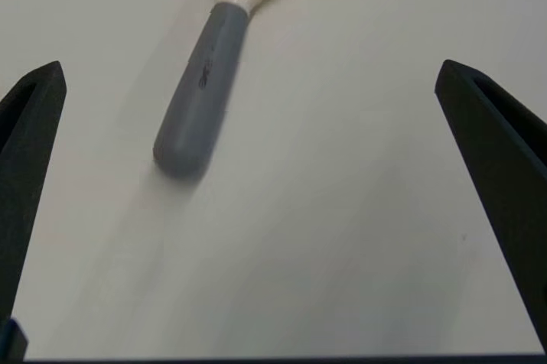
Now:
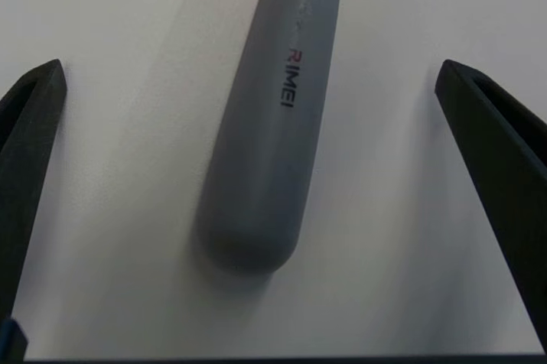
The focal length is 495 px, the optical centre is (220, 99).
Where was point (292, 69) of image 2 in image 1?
[206, 70]
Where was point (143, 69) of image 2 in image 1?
[136, 76]
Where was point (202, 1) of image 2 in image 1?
[171, 41]
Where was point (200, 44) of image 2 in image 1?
[168, 64]
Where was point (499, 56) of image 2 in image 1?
[340, 75]
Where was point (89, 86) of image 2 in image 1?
[107, 83]
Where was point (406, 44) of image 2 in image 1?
[285, 67]
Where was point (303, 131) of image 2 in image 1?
[211, 102]
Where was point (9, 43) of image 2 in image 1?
[67, 60]
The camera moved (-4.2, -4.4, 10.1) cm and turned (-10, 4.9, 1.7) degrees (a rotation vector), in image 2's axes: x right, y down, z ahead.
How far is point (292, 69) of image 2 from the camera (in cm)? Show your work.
Match in image 1: (206, 70)
Lens distortion: small
Corrected for the turn = (206, 70) rotated by (10, -4.9, -1.7) degrees = (160, -18)
Shift in x = 160 − 292 = -132 px
Pixels from centre = 160 − 220 = -60 px
Depth = (focal length × move right − pixels from centre × move ahead) / shift = (495 × (-4.2) − (-60) × 10.1) / (-132) = (-2079 − (-606)) / (-132) = -1473 / (-132) = 11.2 cm
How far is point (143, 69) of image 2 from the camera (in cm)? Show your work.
Match in image 1: (136, 76)
Lens distortion: small
Corrected for the turn = (136, 76) rotated by (10, -4.9, -1.7) degrees = (87, -10)
Shift in y = -10 − 69 = -79 px
Pixels from centre = -10 − 99 = -109 px
Depth = (focal length × move down − pixels from centre × move ahead) / shift = (495 × (-4.4) − (-109) × 10.1) / (-79) = (-2178 − (-1100.9)) / (-79) = -1077.1 / (-79) = 13.6 cm
